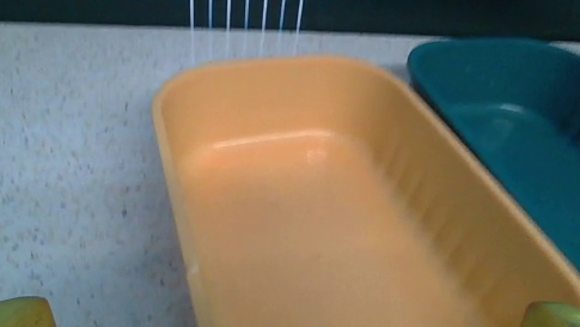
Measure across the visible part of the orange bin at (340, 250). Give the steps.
Actual size ≈ 16.9 cm
Edge pixels: (181, 249), (556, 249)
Size in the image = 556 - 181 = 375 px
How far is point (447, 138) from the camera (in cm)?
26.8
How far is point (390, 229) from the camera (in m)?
0.293
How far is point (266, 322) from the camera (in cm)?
23.7
